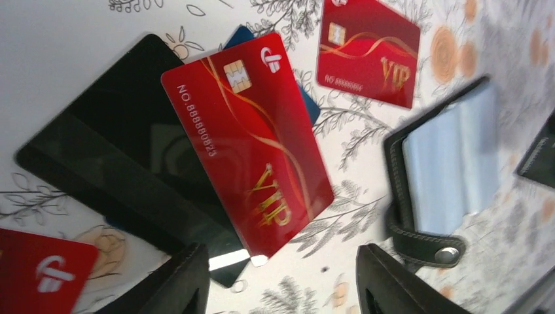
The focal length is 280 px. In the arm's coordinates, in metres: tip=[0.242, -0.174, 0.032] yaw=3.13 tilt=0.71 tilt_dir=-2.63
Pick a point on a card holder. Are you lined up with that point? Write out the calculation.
Card holder: pixel (440, 150)
Going straight down, the gripper lands at: (245, 234)
Offset right in the image ≈ 0.148 m
Offset up in the image ≈ 0.026 m
Image right, in the arm's axes = (cos(yaw), sin(yaw)) = (cos(3.13), sin(3.13)) = (-1.000, 0.012)
Image up, in the arm's axes = (-sin(yaw), cos(yaw)) = (-0.012, -1.000)
Move = offset right × image right + offset up × image up = 0.148 × (-1.000, 0.012) + 0.026 × (-0.012, -1.000) = (-0.148, -0.024) m
New position = tip + move = (0.242, -0.174) + (-0.148, -0.024) = (0.094, -0.198) m
Distance to move = √((-0.148)² + (-0.024)²) = 0.150 m
Lined up (within 0.02 m)? 0.150 ≥ 0.02, so no
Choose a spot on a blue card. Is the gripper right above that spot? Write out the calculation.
Blue card: pixel (243, 35)
Going straight down, the gripper lands at: (245, 234)
Offset right in the image ≈ 0.002 m
Offset up in the image ≈ 0.079 m
Image right, in the arm's axes = (cos(yaw), sin(yaw)) = (cos(3.13), sin(3.13)) = (-1.000, 0.012)
Image up, in the arm's axes = (-sin(yaw), cos(yaw)) = (-0.012, -1.000)
Move = offset right × image right + offset up × image up = 0.002 × (-1.000, 0.012) + 0.079 × (-0.012, -1.000) = (-0.003, -0.079) m
New position = tip + move = (0.242, -0.174) + (-0.003, -0.079) = (0.239, -0.253) m
Distance to move = √((-0.003)² + (-0.079)²) = 0.079 m
Lined up (within 0.02 m)? 0.079 ≥ 0.02, so no
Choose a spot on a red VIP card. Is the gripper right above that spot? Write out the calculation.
Red VIP card: pixel (370, 38)
Going straight down, the gripper lands at: (245, 234)
Offset right in the image ≈ 0.080 m
Offset up in the image ≈ 0.091 m
Image right, in the arm's axes = (cos(yaw), sin(yaw)) = (cos(3.13), sin(3.13)) = (-1.000, 0.012)
Image up, in the arm's axes = (-sin(yaw), cos(yaw)) = (-0.012, -1.000)
Move = offset right × image right + offset up × image up = 0.080 × (-1.000, 0.012) + 0.091 × (-0.012, -1.000) = (-0.081, -0.090) m
New position = tip + move = (0.242, -0.174) + (-0.081, -0.090) = (0.161, -0.264) m
Distance to move = √((-0.081)² + (-0.090)²) = 0.121 m
Lined up (within 0.02 m)? 0.121 ≥ 0.02, so no
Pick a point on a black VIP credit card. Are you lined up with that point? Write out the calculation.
Black VIP credit card: pixel (537, 167)
Going straight down, the gripper lands at: (245, 234)
Offset right in the image ≈ 0.204 m
Offset up in the image ≈ 0.013 m
Image right, in the arm's axes = (cos(yaw), sin(yaw)) = (cos(3.13), sin(3.13)) = (-1.000, 0.012)
Image up, in the arm's axes = (-sin(yaw), cos(yaw)) = (-0.012, -1.000)
Move = offset right × image right + offset up × image up = 0.204 × (-1.000, 0.012) + 0.013 × (-0.012, -1.000) = (-0.204, -0.011) m
New position = tip + move = (0.242, -0.174) + (-0.204, -0.011) = (0.038, -0.185) m
Distance to move = √((-0.204)² + (-0.011)²) = 0.204 m
Lined up (within 0.02 m)? 0.204 ≥ 0.02, so no
